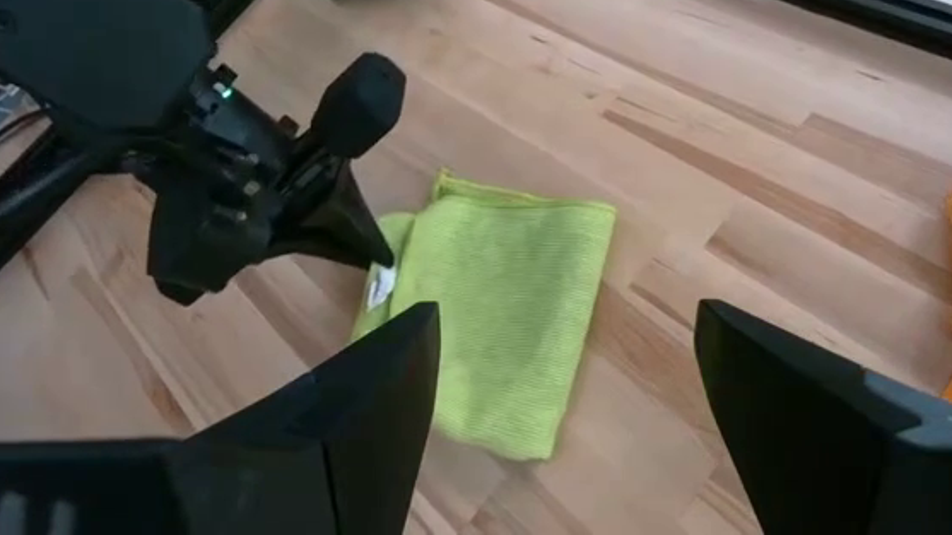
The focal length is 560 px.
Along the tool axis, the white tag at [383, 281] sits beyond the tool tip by 24.7 centimeters.
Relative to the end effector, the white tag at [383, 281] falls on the left.
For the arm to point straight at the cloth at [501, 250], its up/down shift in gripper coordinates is 9.1 centimeters down.
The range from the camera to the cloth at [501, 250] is 37.7 centimeters.
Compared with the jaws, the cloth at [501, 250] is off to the left.
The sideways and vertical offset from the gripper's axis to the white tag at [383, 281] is 10.6 centimeters to the left and 11.2 centimeters down.
